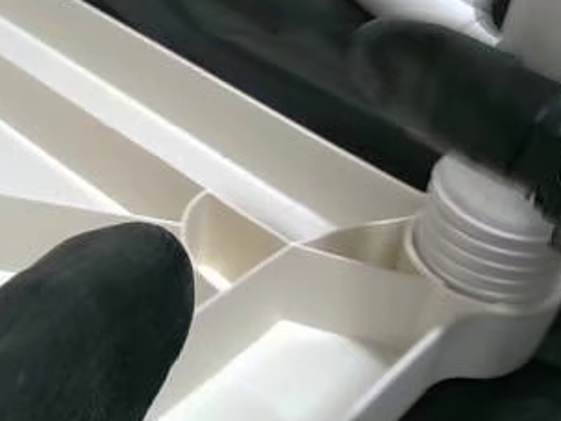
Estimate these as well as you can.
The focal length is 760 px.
Are the camera and pixel column 80, row 132 less than 400mm apart? Write 1 for yes and 0 for no.
1

What's the depth to pixel column 124, row 377? (Unit: millimeters)
81mm.

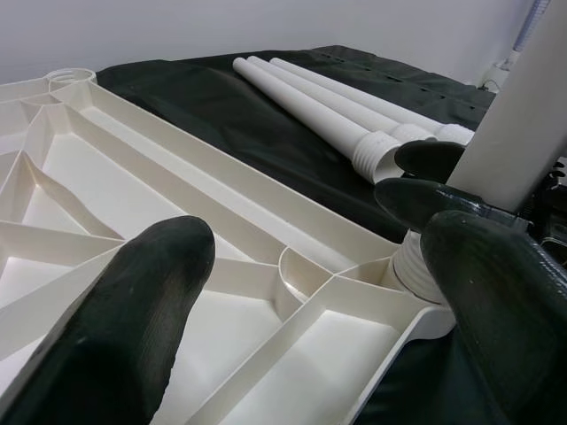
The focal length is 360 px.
Are the camera and pixel column 434, row 187 less than 380mm apart? Write 1 for yes and 0 for no.
1

What's the depth to pixel column 258, row 243? (Unit: millimeters)
242mm.

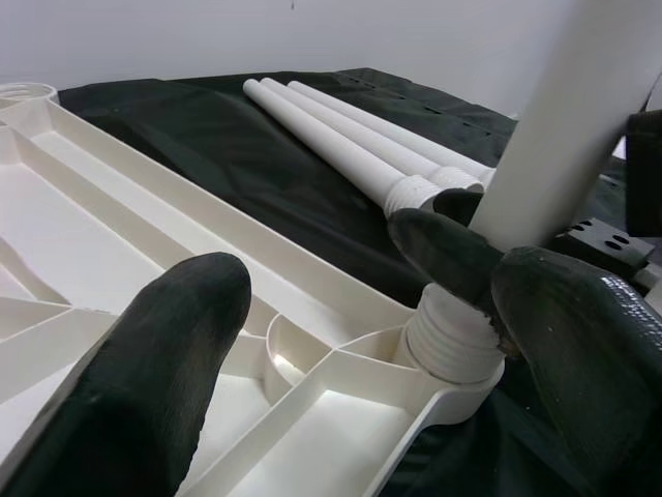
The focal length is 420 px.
Are the camera and pixel column 601, row 48 less than 60mm apart? Write 1 for yes and 0 for no.
0

What's the depth to pixel column 51, row 356? (Unit: millimeters)
180mm.

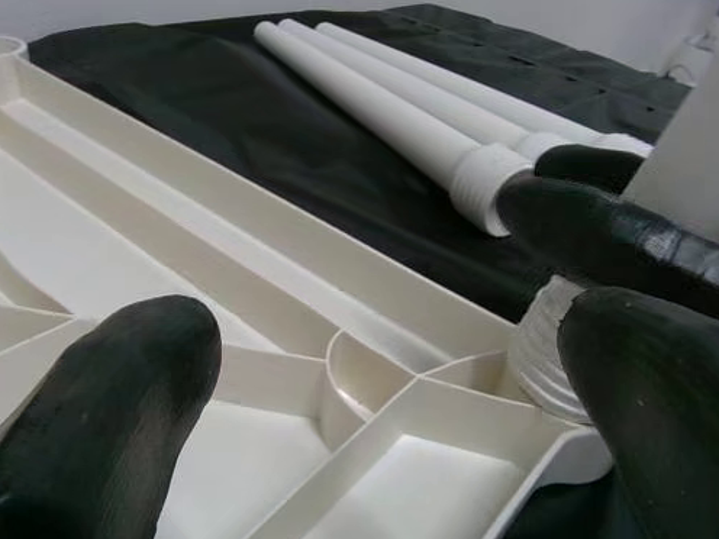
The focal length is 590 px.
Are the camera and pixel column 277, row 222 less than 390mm apart? Write 1 for yes and 0 for no.
1

What's the depth to pixel column 110, row 431? (Unit: millimeters)
62mm.

